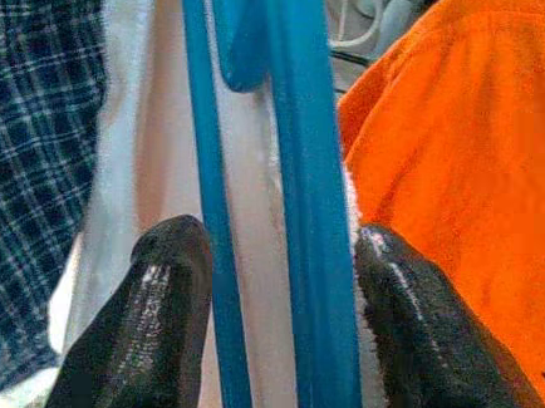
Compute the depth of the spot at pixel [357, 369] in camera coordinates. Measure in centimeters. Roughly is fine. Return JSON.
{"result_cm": 7}
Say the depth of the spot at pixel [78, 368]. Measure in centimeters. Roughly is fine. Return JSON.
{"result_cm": 6}
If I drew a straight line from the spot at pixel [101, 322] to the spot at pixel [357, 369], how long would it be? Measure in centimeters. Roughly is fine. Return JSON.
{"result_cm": 4}
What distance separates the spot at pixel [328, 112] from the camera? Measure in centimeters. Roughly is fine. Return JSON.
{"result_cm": 8}
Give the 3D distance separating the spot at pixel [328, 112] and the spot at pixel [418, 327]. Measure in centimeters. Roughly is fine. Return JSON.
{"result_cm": 3}
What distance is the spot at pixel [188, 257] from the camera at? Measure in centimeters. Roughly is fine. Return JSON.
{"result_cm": 8}
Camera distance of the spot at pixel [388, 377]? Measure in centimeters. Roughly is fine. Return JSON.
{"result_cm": 7}
